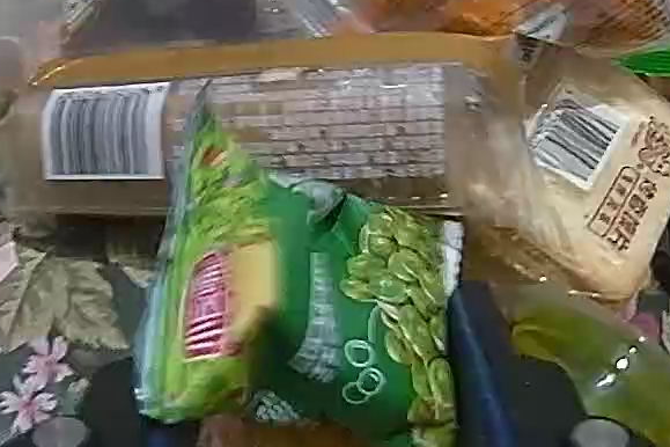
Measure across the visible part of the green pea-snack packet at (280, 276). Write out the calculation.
Physical size ≈ 4.5 cm
Edge pixels: (160, 258), (446, 302)
Size in the image = √((446 − 160)² + (302 − 258)²) = 289 px
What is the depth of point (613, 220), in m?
0.16
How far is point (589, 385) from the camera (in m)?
0.12
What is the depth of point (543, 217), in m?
0.16
